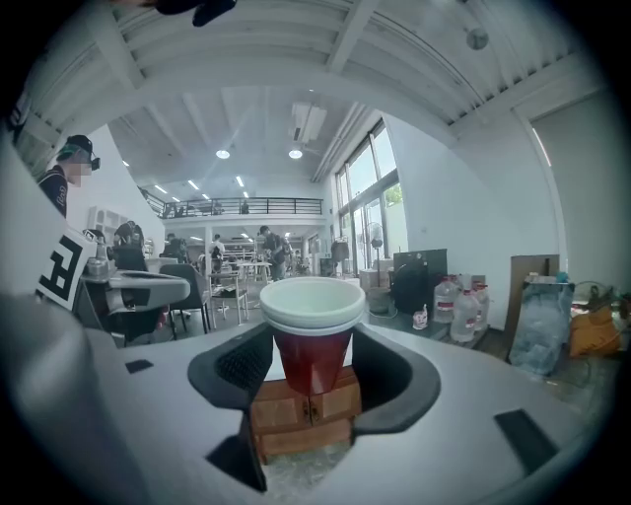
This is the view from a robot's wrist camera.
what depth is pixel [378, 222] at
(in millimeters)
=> 3718
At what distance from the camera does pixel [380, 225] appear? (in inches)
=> 142.7
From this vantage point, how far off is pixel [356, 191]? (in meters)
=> 4.560
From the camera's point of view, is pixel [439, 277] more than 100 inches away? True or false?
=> False.
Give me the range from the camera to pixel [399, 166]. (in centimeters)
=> 246.5
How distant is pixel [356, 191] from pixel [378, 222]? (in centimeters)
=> 147.5
